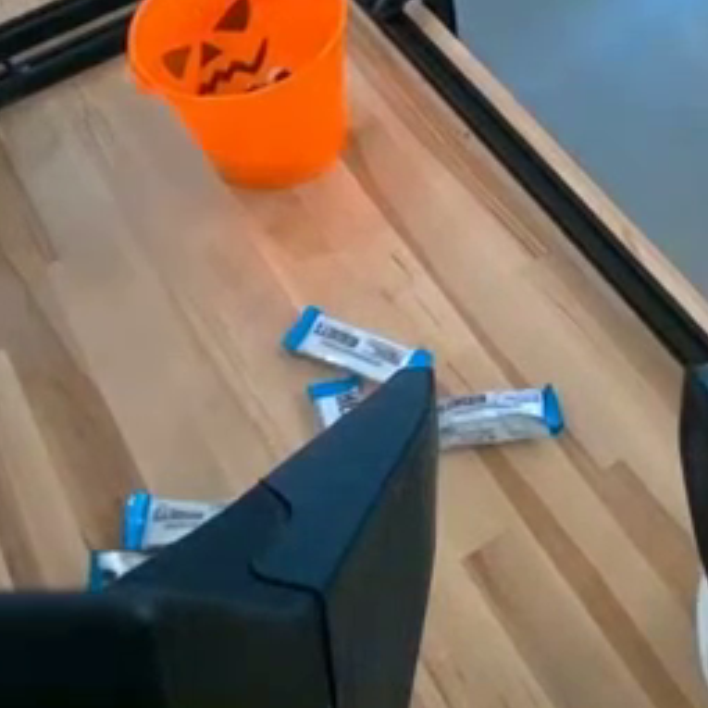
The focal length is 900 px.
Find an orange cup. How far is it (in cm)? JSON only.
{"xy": [237, 26], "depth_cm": 68.4}
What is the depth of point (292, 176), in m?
0.665
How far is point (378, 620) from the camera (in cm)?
7.3
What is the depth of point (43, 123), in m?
0.718
